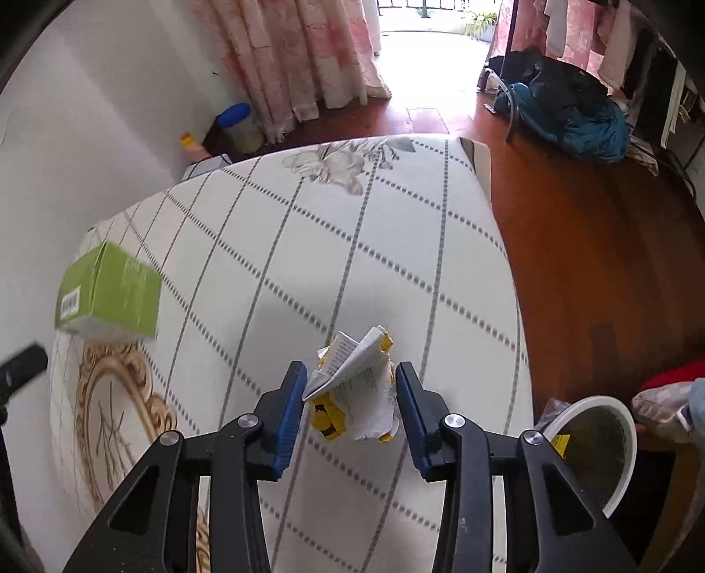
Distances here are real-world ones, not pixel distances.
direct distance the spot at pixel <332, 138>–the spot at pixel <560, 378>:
99.1 centimetres.
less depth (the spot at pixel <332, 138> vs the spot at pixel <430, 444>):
The spot at pixel <430, 444>.
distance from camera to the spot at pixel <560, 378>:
47.7 centimetres.
